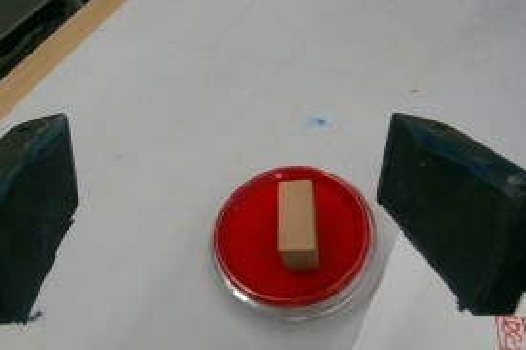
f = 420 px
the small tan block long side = 4 cm.
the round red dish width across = 7 cm.
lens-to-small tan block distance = 17 cm.
